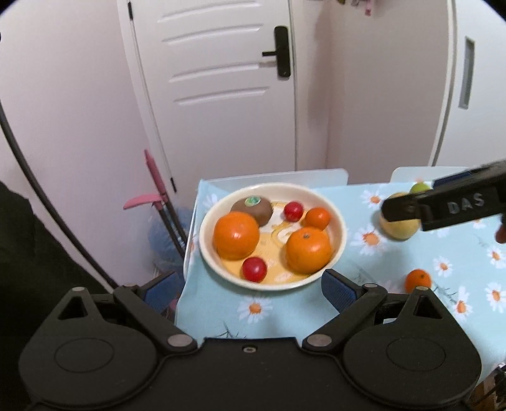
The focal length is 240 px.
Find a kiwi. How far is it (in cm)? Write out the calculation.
Location: (253, 210)
Endpoints: (239, 200), (271, 216)
Span in the image = √((271 − 239)² + (216 − 200)²) = 36 px
Physical span ≈ 5.3 cm
Depth = focal length × physical span ÷ span in the image = 240 × 5.3 ÷ 36 = 35.3 cm
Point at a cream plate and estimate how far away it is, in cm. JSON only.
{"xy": [271, 187], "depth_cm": 38.7}
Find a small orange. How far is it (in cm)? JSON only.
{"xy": [417, 280], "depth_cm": 23.0}
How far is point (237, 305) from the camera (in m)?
0.270
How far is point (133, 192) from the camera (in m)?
1.015
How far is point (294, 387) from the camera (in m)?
0.044
